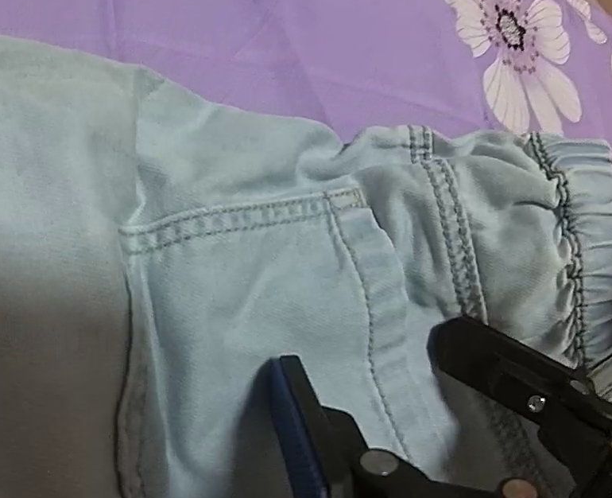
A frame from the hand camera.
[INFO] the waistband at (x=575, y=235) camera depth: 13.7 cm
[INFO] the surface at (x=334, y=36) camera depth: 26.8 cm
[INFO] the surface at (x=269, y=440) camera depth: 11.0 cm
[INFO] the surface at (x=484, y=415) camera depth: 14.1 cm
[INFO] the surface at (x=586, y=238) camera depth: 13.4 cm
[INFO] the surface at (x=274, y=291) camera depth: 12.1 cm
